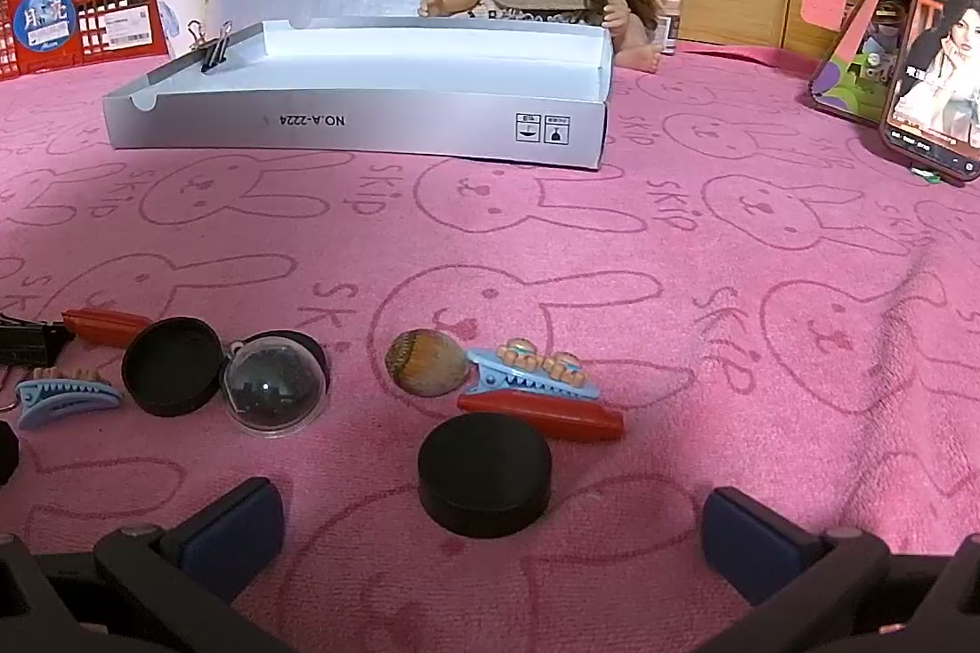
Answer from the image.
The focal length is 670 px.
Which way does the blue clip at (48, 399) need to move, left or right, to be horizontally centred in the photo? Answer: right
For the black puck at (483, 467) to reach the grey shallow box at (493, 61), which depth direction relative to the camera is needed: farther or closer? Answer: farther
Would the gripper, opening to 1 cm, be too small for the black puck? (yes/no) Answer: yes
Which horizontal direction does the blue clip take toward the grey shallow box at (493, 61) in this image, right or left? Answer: right
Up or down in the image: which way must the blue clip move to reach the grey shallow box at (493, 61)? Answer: up
